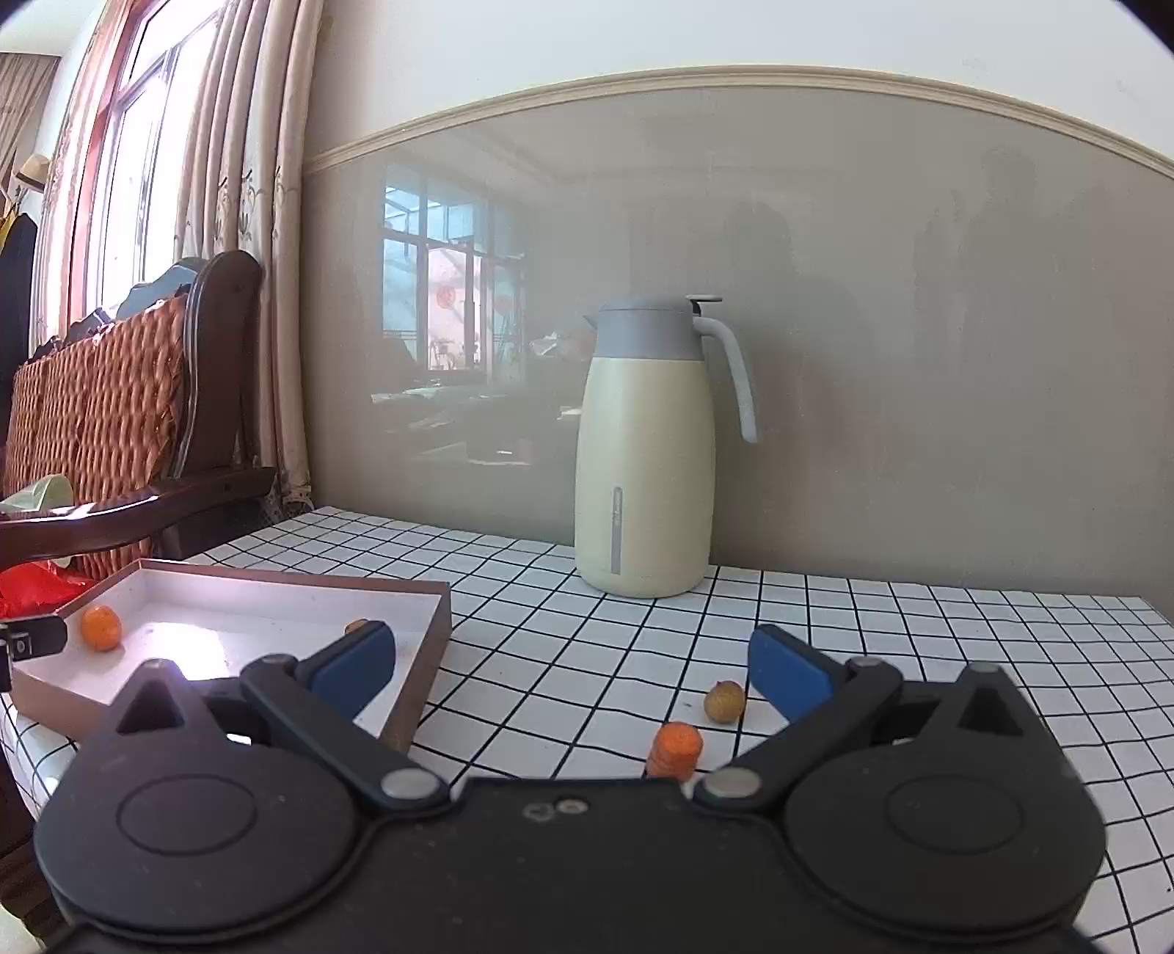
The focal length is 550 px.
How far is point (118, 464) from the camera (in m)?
0.675
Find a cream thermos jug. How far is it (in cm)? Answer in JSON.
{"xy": [646, 425], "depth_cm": 46.7}
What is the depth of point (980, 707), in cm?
7.0
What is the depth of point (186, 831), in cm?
3.9
